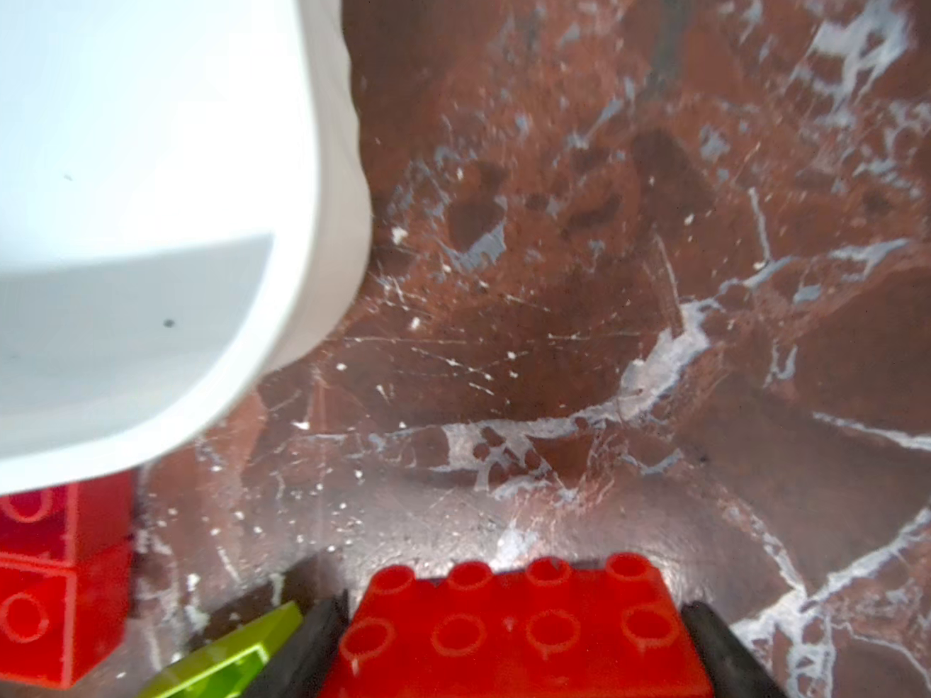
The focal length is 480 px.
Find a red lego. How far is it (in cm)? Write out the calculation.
Position in the image: (535, 668)
Opposite edges: (336, 661), (699, 661)
Size in the image = 699 - 336 = 363 px
True size ≈ 5.6 cm
Depth = focal length * true size / size in the image = 480 * 5.6 / 363 = 7.4 cm
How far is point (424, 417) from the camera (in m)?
0.14
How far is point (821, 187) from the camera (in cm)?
13.5
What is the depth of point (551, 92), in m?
0.14
